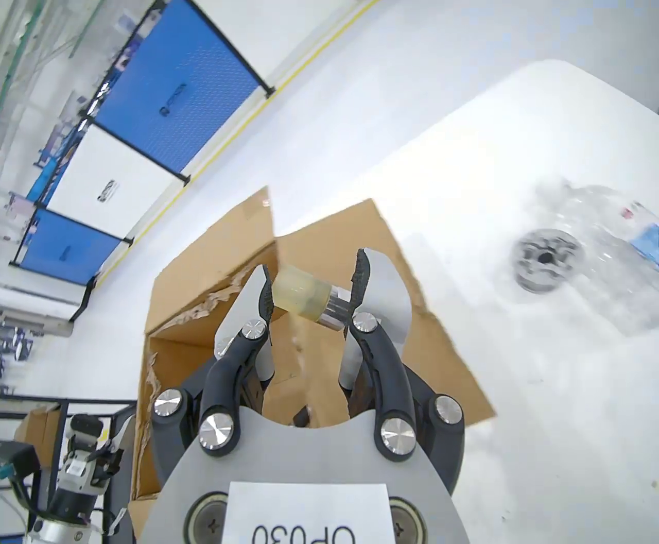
Of the spot at pixel (454, 58) and the spot at pixel (264, 102), the camera is closer to the spot at pixel (454, 58).
Of the spot at pixel (417, 356) and the spot at pixel (197, 125), the camera is closer to the spot at pixel (417, 356).
Of the spot at pixel (429, 28) and the spot at pixel (102, 138), the camera is closer to the spot at pixel (429, 28).
Measured from the camera, the spot at pixel (76, 198) is 2.78 metres away.
A string stretched from the spot at pixel (454, 58) to the spot at pixel (429, 28) would measure 0.47 metres.
The vector from the spot at pixel (76, 198) to the spot at pixel (264, 102) has a length of 2.47 metres.
The direct distance between the spot at pixel (417, 356) and the spot at pixel (102, 138) works out to 3.44 metres.
